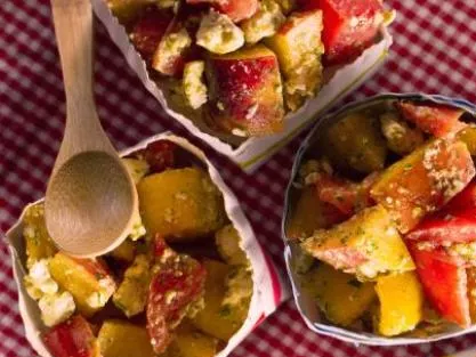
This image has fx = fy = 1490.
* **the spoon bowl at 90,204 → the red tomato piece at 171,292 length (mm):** 45
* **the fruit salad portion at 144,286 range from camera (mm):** 576
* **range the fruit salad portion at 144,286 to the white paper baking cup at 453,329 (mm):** 121
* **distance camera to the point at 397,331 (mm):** 562
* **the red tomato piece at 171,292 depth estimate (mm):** 564
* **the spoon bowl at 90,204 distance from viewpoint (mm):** 561
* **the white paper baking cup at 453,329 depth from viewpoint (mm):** 573
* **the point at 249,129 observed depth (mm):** 558
